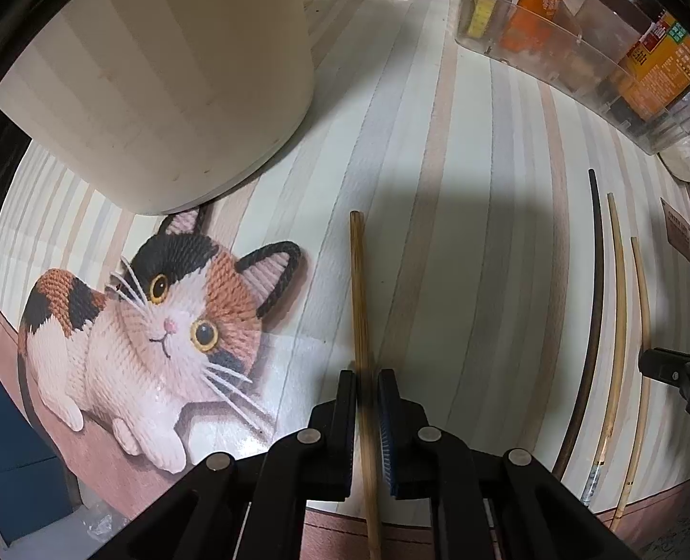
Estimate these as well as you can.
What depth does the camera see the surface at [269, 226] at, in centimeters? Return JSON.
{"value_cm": 14.1}
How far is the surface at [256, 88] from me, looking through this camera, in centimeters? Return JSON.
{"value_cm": 10.3}
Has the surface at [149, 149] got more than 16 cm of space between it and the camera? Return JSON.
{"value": false}
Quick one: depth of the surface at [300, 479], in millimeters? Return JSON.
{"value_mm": 59}
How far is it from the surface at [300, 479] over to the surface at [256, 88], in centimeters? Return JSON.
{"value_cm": 14.0}
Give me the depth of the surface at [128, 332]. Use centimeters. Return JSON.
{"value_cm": 13.4}
